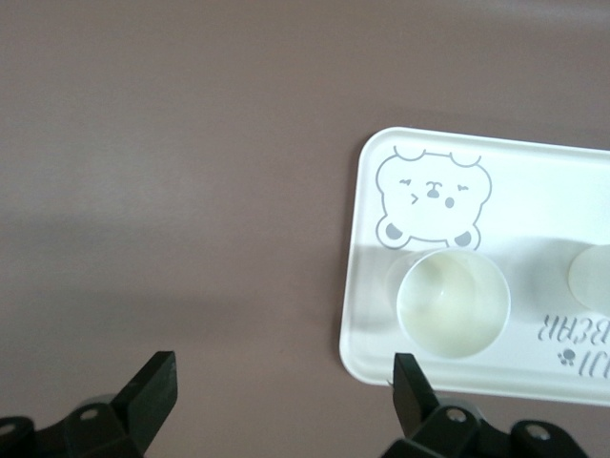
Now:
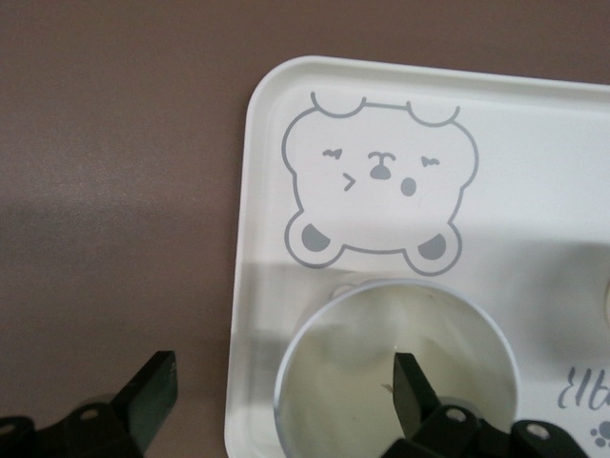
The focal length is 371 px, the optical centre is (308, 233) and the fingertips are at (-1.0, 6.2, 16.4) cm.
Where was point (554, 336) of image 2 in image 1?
[535, 294]
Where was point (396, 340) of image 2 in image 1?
[442, 292]
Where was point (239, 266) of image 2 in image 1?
[352, 247]
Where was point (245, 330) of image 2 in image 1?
[351, 286]
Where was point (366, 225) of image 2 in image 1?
[424, 225]
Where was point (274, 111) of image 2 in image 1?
[372, 157]
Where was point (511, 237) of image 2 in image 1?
[510, 234]
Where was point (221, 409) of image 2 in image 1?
[336, 332]
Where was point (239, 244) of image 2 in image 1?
[352, 234]
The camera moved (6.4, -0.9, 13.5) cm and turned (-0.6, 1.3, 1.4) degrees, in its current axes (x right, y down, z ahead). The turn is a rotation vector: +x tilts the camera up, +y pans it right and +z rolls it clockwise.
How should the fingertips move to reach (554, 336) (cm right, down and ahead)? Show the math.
In image 1: (535, 294)
Lens distortion: small
Without the rotation = (535, 294) rotated by (0.6, -1.3, -1.4) degrees = (525, 284)
Shift in y = 284 - 336 = -52 px
Pixels from centre = 284 - 233 = 51 px
Depth = (focal length × move down - pixels from centre × move ahead) / shift = (371 × (-0.9) - 51 × 13.5) / (-52) = (-333.9 - 688.5) / (-52) = -1022.4 / (-52) = 19.7 cm
Right of the camera ≈ 13.3 cm
Down from the camera ≈ 5.5 cm
From the fingertips = (right, down, depth) - fingertips = (13.3, 5.5, 19.7) - (-1.0, 6.2, 16.4) = (14.3, -0.7, 3.3) cm
If I closed now, would that point be between the fingertips? no
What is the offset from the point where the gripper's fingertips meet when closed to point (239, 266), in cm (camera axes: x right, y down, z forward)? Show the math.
In image 1: (352, 247)
Lens distortion: small
Without the rotation = (352, 247) rotated by (0.6, -1.3, -1.4) degrees = (344, 242)
Shift in x = 344 - 239 = 105 px
Pixels from centre = 344 - 308 = 36 px
Depth = (focal length × move right - pixels from centre × move ahead) / shift = (371 × 6.4 - 36 × 13.5) / 105 = (2374.4 - 486) / 105 = 1888.4 / 105 = 18.0 cm
Right of the camera = (x - centre x) × depth / focal length = (239 - 308) × 18.0 / 371 = -3.3 cm
Down from the camera = (y - centre y) × depth / focal length = (266 - 233) × 18.0 / 371 = 1.6 cm
From the fingertips = (right, down, depth) - fingertips = (-3.3, 1.6, 18.0) - (-1.0, 6.2, 16.4) = (-2.3, -4.6, 1.6) cm
If I closed now, would that point be between the fingertips? no
